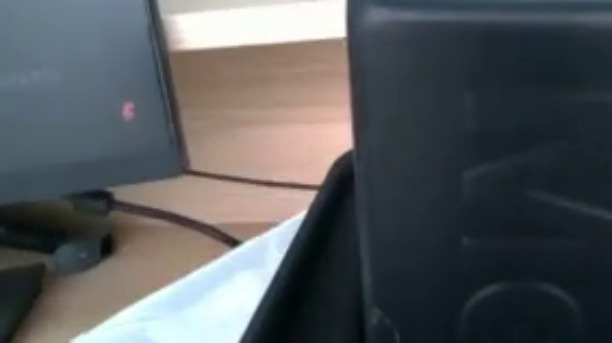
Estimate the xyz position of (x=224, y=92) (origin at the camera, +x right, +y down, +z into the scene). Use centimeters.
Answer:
(-5.0, -5.0, 47.4)

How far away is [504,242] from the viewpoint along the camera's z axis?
2.45 inches

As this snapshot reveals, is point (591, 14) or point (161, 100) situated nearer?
point (591, 14)

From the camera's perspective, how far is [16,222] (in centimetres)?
57.0

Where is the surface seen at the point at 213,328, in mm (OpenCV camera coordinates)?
(-19, 34, 159)

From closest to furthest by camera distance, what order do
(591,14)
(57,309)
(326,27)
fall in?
(591,14) → (326,27) → (57,309)

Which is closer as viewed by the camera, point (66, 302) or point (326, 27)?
point (326, 27)

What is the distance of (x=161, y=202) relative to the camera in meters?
0.539

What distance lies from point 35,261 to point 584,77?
537mm

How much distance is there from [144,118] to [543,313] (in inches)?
12.87

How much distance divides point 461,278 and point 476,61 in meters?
0.021

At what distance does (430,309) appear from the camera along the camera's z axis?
6.7 cm

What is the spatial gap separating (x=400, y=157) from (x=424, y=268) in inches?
0.46

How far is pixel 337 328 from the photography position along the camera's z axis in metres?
0.086

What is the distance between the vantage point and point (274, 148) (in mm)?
494

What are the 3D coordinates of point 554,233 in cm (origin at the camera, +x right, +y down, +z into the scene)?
(2.2, 0.6, 6.1)

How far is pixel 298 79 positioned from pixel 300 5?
10.6 cm

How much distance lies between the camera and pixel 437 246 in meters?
0.064

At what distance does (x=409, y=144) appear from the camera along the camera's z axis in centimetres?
6.0

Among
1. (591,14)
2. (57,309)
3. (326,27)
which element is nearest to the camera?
(591,14)

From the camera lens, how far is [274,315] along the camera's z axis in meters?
0.089

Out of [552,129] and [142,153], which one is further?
[142,153]

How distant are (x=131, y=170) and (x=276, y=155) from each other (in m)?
0.136
